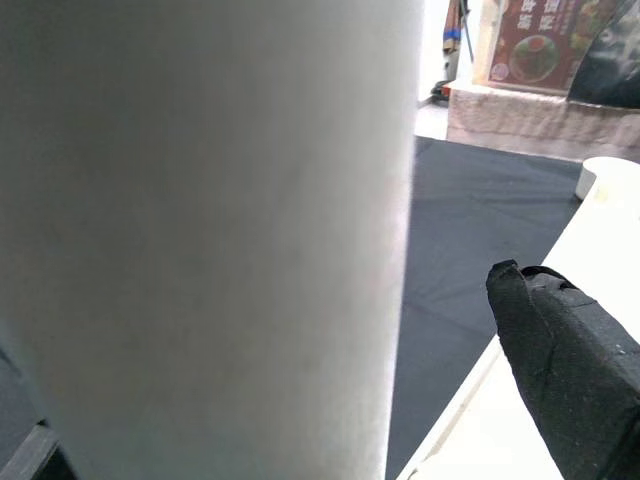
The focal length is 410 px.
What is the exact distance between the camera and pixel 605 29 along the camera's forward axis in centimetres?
74.3

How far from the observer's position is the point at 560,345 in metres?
0.071

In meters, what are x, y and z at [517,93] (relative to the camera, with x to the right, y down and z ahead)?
(0.410, -0.303, 0.858)

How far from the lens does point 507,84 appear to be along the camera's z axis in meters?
0.887

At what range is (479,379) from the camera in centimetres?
23.0

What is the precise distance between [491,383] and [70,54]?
0.713ft

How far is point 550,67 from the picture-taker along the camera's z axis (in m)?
0.828

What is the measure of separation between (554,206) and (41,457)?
0.472m

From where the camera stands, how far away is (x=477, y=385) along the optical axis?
8.64 inches

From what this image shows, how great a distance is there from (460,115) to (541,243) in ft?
2.092

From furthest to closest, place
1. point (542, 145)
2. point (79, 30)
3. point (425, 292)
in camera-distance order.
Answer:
point (542, 145)
point (425, 292)
point (79, 30)

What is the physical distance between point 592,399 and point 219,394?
5.7 cm

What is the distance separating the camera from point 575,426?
67 millimetres

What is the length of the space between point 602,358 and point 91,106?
7.7 centimetres

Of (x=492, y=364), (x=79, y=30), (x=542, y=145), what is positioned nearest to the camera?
(x=79, y=30)

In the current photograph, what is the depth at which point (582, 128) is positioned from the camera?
0.802 metres

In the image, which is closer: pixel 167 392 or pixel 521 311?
pixel 167 392

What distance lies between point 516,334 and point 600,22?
926 mm

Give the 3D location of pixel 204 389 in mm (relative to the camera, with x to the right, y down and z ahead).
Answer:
(-14, 17, 46)

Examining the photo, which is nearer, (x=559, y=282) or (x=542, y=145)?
(x=559, y=282)

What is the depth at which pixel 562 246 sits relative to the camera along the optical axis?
1.005 ft

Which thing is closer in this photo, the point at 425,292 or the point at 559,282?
the point at 559,282

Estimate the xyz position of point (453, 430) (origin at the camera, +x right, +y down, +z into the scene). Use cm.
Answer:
(6.0, 9.0, 18.8)
